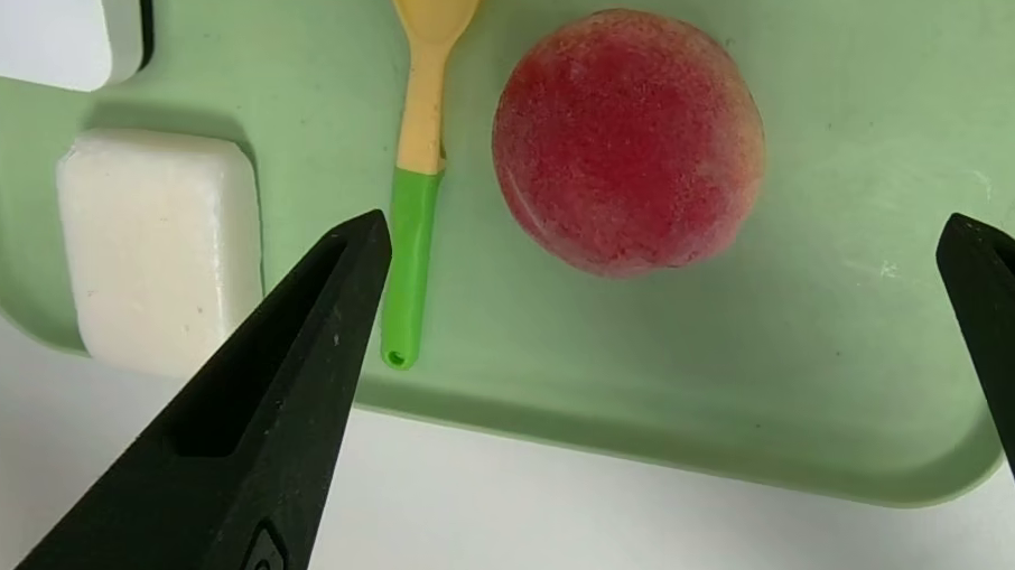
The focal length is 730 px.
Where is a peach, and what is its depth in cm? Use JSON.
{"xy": [630, 155], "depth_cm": 16.4}
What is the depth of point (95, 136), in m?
0.24
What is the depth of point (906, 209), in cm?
23.4
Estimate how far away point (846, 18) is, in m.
0.22
